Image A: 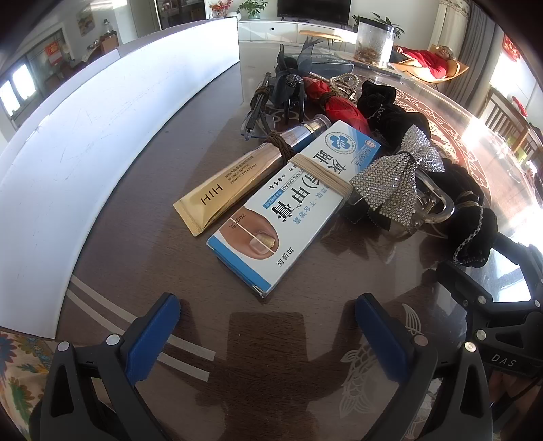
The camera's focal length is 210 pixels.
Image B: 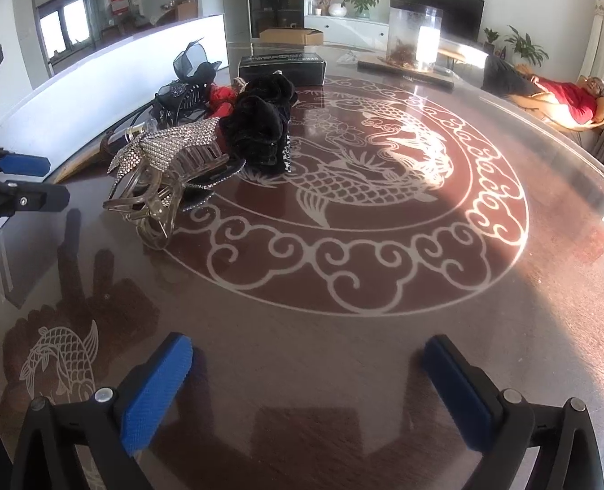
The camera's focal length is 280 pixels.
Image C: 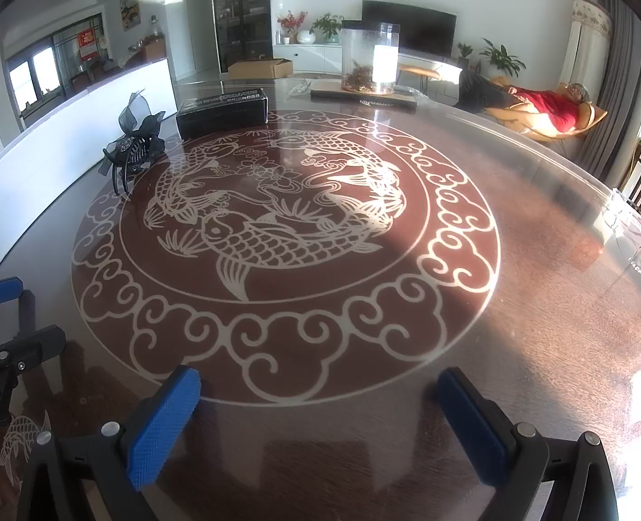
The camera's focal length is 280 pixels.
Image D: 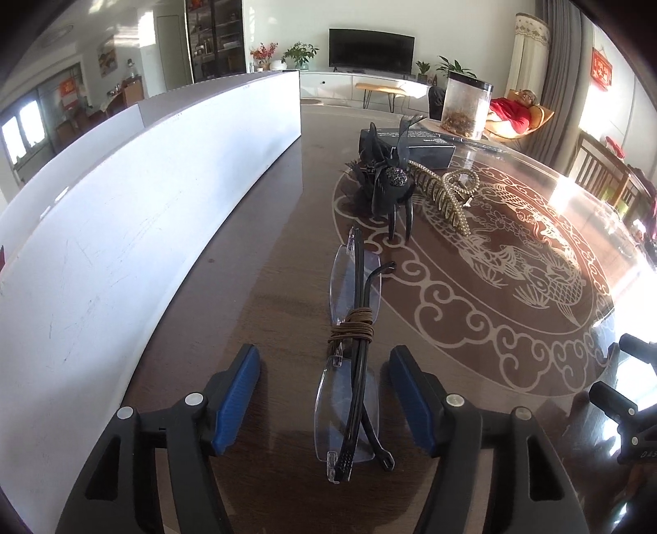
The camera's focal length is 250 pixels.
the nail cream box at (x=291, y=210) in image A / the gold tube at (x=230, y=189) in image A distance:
2.0 in
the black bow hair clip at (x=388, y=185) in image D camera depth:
6.4 in
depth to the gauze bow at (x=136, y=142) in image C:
8.3 in
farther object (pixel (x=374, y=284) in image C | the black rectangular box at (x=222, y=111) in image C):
the black rectangular box at (x=222, y=111) in image C
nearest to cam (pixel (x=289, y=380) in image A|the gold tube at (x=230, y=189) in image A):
pixel (x=289, y=380) in image A
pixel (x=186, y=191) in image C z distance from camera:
8.0 in
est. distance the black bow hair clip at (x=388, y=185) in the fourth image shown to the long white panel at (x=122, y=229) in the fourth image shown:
6.5 in
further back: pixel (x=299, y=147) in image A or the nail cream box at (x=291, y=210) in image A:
pixel (x=299, y=147) in image A
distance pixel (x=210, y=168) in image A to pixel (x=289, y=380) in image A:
6.5 in
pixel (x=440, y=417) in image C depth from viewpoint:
3.9 in
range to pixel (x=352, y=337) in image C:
4.9 in
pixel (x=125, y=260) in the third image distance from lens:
6.1 in
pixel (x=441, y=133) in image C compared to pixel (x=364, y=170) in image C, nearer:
pixel (x=364, y=170) in image C
